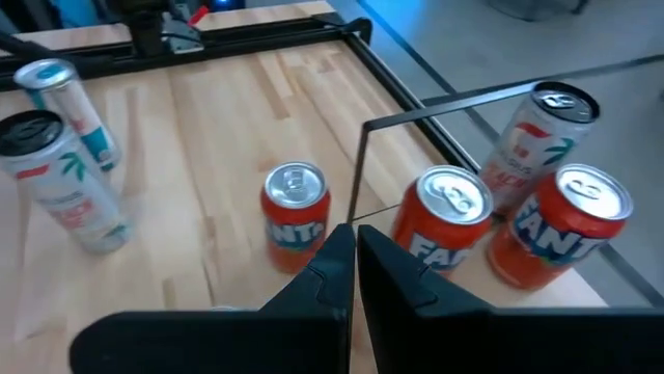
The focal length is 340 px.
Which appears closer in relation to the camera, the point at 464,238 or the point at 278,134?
the point at 464,238

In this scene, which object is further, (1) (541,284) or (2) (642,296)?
(2) (642,296)

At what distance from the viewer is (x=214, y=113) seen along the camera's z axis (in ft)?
1.749

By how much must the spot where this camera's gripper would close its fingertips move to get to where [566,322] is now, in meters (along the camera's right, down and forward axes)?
(0.014, -0.004, -0.075)

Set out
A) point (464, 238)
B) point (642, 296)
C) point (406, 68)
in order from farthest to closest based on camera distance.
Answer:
point (406, 68), point (642, 296), point (464, 238)

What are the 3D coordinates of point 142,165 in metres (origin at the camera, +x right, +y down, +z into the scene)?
(-0.254, -0.026, 0.455)

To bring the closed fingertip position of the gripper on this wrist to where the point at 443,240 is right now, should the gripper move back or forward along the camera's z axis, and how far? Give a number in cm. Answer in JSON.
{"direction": "forward", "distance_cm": 12.8}

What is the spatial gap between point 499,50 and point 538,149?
2622 millimetres

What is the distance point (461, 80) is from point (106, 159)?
216.7cm

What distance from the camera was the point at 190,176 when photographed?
451 mm

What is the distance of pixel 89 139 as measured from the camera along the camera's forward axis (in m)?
0.401

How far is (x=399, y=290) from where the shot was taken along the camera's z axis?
65 mm

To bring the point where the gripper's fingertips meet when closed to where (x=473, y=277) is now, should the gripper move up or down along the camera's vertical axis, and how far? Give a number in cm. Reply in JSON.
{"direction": "down", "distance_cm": 7.4}

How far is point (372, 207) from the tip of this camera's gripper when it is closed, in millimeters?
334

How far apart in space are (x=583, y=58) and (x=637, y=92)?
430mm

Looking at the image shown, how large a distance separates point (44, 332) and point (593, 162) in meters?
2.265

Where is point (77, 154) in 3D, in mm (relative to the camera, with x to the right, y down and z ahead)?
(-218, -26, 289)

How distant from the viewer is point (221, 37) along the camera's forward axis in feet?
2.141

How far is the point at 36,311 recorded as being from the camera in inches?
12.94

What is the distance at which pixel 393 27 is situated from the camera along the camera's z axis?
2.572 meters

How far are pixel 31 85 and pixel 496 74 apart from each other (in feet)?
8.094

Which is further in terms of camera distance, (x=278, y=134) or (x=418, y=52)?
(x=418, y=52)

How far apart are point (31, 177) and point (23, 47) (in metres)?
0.399

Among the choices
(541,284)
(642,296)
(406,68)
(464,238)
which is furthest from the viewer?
(406,68)

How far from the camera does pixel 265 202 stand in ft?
0.965

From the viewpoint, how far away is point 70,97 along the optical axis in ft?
1.180

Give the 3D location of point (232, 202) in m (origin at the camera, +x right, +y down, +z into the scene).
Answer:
(-0.123, 0.022, 0.429)
